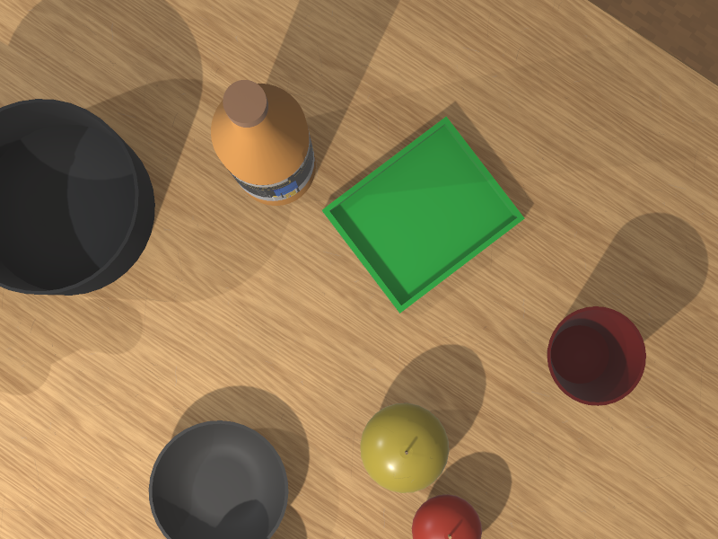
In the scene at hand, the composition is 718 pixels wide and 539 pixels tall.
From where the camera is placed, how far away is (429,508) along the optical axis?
1021 millimetres

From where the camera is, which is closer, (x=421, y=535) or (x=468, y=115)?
(x=421, y=535)

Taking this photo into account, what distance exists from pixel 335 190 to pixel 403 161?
0.070 meters

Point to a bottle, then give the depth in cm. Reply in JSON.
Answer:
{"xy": [264, 142], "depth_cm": 85.2}

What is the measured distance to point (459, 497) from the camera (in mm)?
1039

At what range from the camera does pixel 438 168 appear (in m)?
1.081

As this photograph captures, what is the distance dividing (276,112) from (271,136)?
0.059 ft

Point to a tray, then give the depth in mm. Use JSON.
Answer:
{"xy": [423, 215], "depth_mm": 1078}

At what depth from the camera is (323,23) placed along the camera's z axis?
42.97 inches

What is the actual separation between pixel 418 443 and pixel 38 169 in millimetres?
440

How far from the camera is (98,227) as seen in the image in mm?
1076

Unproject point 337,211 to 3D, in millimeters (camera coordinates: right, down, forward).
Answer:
(-21, -55, 1078)

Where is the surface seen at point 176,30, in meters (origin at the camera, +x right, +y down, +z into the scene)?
(-0.174, -0.228, 1.091)

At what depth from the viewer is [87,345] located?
107.4cm

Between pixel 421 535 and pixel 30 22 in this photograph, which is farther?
pixel 30 22

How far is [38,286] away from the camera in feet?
3.520

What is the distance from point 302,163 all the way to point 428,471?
0.292 m

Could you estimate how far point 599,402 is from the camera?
0.994 m
